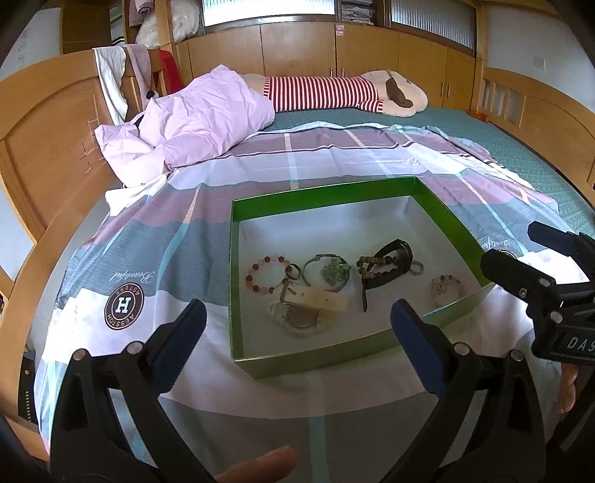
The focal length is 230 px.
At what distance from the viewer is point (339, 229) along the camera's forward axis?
329 millimetres

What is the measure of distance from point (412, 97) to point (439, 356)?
1112 millimetres

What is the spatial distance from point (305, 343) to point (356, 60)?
1.29 m

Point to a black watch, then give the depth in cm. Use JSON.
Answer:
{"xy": [387, 268], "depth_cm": 27.3}

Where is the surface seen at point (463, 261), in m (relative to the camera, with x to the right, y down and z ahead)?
(0.207, 0.031, 0.229)

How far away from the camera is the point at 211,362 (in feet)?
0.65

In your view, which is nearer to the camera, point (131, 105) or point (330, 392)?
point (330, 392)

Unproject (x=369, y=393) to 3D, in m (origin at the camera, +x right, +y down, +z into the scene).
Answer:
(0.068, 0.148, 0.170)

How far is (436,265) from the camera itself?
0.885ft

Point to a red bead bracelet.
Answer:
[267,274]

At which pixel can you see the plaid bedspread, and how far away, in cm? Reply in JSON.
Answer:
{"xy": [156, 238], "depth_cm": 33.8}

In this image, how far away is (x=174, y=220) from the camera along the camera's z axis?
1.216 feet

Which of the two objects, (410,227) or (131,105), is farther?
(131,105)

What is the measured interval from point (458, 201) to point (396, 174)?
0.15m

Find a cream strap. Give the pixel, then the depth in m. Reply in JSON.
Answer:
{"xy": [316, 299], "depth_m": 0.193}

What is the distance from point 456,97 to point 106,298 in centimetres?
188.1

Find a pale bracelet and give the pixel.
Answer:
[444,286]

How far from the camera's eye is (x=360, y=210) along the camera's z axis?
32.6 cm

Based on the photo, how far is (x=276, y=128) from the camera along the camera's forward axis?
0.70 metres

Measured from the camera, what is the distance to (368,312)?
0.23 metres

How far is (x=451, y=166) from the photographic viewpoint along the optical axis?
1.510 ft

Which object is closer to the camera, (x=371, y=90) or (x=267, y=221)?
(x=267, y=221)

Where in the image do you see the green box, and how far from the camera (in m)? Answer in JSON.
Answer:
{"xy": [309, 362], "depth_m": 0.168}
